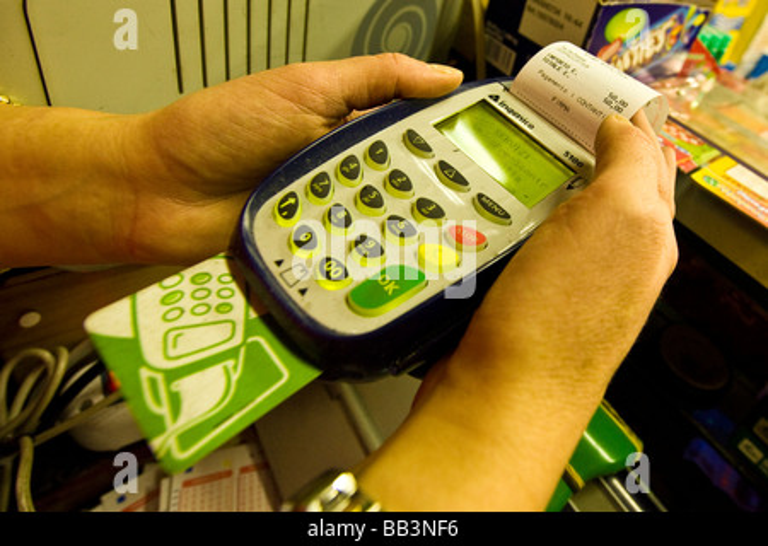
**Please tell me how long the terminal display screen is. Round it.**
2 inches.

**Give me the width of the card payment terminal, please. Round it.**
3 inches.

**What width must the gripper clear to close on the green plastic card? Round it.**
2 inches.

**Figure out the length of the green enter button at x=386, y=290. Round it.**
1 inch.

